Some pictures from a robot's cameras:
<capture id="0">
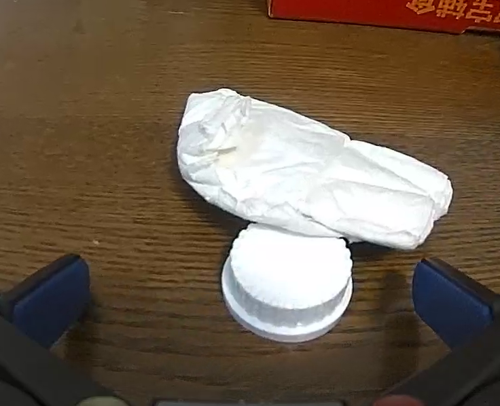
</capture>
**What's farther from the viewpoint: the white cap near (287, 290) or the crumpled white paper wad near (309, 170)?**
crumpled white paper wad

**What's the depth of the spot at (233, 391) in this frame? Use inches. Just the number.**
5.4

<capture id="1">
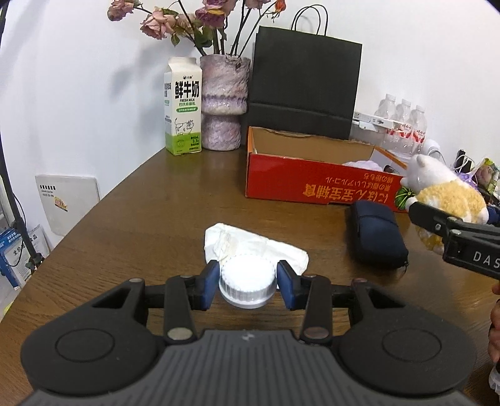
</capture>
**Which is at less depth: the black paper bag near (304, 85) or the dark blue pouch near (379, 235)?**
dark blue pouch

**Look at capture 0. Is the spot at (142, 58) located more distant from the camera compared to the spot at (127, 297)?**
Yep

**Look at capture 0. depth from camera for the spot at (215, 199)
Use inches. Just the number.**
6.3

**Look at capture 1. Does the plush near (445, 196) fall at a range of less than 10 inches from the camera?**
Yep

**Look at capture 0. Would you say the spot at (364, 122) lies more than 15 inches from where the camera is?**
Nope

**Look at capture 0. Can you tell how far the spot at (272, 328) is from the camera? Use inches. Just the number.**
5.8

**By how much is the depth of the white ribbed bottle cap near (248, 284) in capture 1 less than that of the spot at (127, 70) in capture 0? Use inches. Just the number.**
4.8

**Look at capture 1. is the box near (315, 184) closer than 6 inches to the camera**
Nope

